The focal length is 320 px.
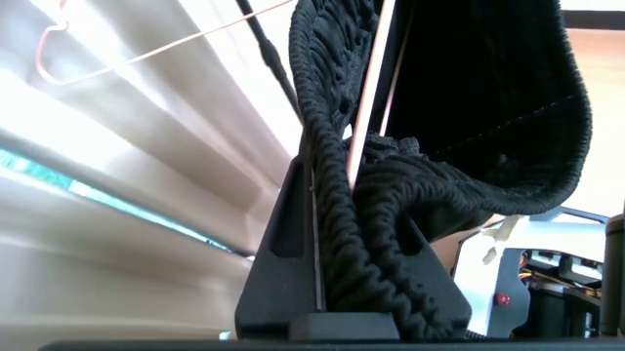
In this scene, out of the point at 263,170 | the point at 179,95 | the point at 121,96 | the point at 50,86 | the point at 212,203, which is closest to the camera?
the point at 50,86

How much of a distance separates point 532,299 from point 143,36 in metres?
1.129

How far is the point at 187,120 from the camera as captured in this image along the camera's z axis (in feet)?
2.526

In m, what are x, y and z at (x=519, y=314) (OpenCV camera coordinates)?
(0.541, 0.355, 0.810)

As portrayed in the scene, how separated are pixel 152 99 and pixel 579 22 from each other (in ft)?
5.519

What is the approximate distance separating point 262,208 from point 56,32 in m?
0.845

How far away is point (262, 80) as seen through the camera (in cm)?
107.4

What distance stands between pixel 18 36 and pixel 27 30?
1.5 centimetres

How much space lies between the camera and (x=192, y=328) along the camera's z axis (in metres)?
0.938

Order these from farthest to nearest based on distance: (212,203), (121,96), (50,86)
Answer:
(212,203) > (121,96) > (50,86)

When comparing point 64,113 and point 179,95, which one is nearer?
point 64,113

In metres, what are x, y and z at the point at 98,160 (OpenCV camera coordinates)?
(-0.383, -0.029, 0.578)

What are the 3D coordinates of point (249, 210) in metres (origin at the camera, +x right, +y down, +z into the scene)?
(-0.217, 0.124, 1.178)

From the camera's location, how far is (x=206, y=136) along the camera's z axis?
2.769 feet

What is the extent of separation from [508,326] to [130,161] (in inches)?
38.65

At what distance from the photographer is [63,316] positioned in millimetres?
595

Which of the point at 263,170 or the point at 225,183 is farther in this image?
the point at 263,170

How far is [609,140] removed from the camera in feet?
3.787

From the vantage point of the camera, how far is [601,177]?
1.117 m

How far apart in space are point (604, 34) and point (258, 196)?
1569 millimetres

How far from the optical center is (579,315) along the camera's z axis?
2.627ft

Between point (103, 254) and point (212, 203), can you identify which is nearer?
point (103, 254)

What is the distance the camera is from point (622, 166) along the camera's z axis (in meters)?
1.112
